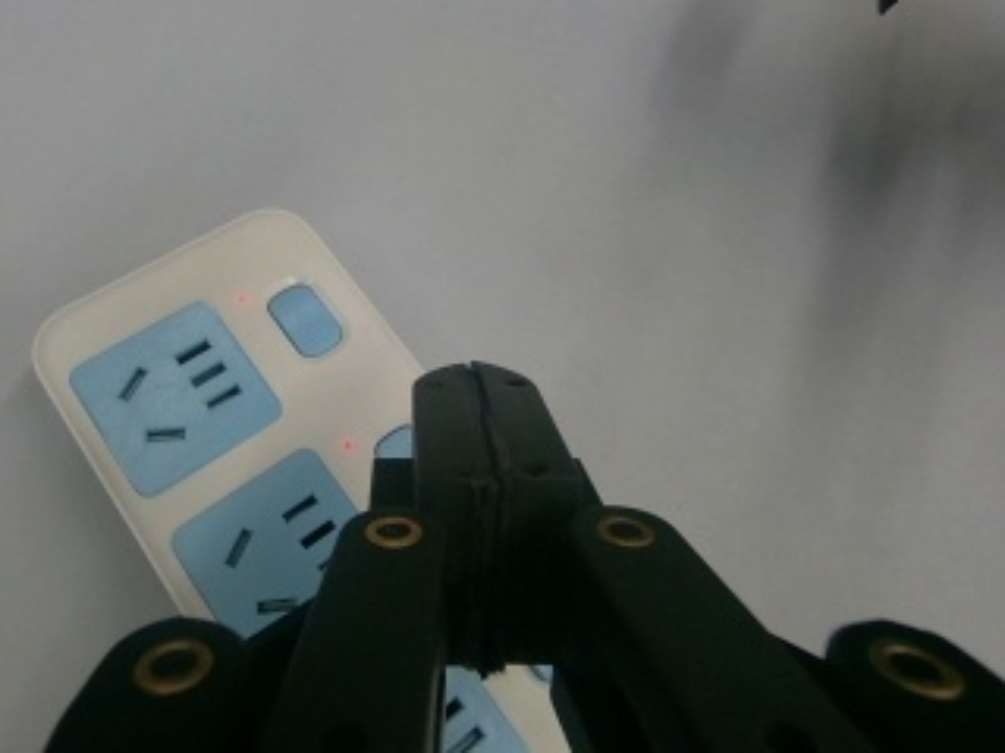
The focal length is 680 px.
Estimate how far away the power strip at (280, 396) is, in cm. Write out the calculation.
Actual size ≈ 6.9 cm
Edge pixels: (112, 498), (392, 330)
Size in the image = √((392 - 112)² + (498 - 330)²) = 327 px
Distance from the camera = focal length · actual size / size in the image = 680 · 6.9 / 327 = 14.3 cm
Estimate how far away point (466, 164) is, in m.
0.21
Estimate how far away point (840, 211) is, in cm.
22.7
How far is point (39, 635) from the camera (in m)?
0.15
